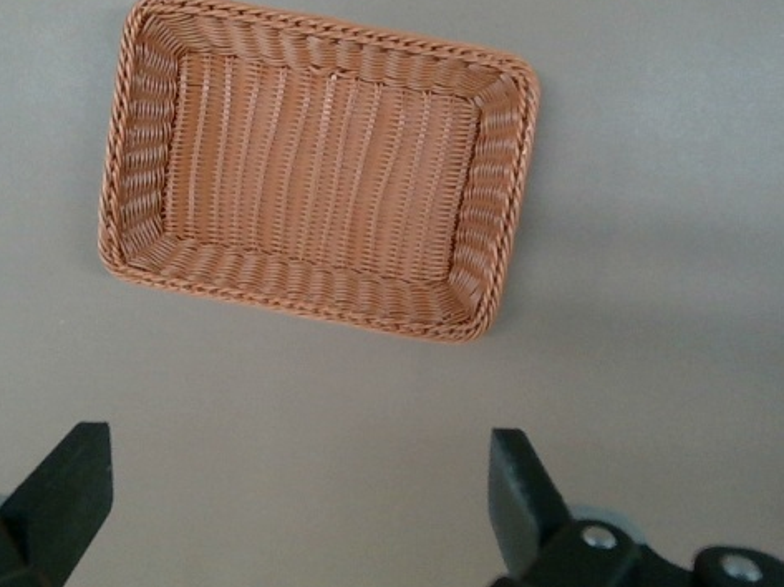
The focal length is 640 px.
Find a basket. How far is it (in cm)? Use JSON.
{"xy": [309, 164], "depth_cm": 59.0}
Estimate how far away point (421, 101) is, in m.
0.578
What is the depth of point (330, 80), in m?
0.580
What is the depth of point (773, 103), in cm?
57.1
